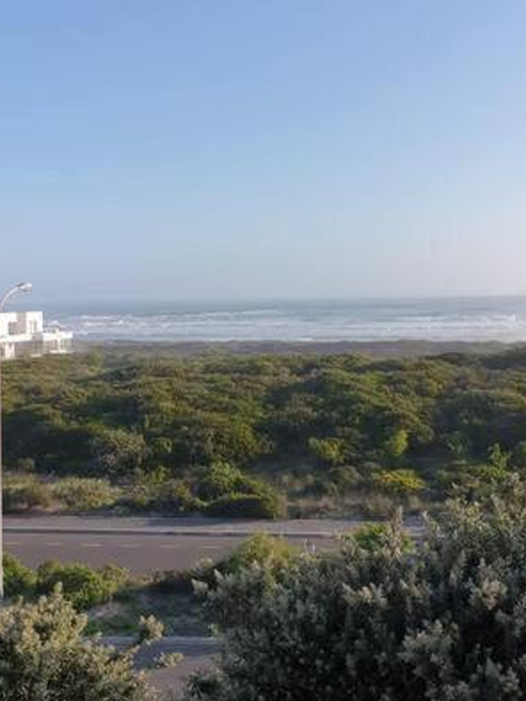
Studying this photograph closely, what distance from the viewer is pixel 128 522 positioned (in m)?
23.0

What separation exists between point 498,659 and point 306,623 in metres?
1.07

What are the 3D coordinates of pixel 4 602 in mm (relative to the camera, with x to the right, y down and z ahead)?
(-4916, 4766, 16104)

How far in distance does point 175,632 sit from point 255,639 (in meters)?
9.86

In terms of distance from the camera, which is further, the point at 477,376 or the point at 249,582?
the point at 477,376

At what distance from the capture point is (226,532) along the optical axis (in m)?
21.3

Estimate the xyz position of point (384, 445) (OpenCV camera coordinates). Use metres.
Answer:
(4.55, 3.51, 29.60)

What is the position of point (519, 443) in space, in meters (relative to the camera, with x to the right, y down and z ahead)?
(9.38, 3.40, 28.71)

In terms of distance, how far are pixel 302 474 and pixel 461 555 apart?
904 inches

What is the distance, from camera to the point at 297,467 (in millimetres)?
28725

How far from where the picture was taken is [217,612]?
5385 mm

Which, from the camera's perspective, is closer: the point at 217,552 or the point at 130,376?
the point at 217,552

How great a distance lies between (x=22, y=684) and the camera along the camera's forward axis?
5111 millimetres

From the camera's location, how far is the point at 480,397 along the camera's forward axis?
34517 millimetres

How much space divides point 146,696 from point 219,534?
15.8 metres

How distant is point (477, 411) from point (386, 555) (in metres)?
29.5

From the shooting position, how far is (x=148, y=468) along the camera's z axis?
2903 centimetres

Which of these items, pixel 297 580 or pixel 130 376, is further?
pixel 130 376

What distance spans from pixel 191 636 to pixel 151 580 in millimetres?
3298

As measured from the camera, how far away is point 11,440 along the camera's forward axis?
1318 inches

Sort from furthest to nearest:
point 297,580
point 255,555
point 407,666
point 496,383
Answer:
point 496,383, point 255,555, point 297,580, point 407,666

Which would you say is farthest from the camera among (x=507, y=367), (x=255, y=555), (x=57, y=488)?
(x=507, y=367)

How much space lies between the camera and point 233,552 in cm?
1626
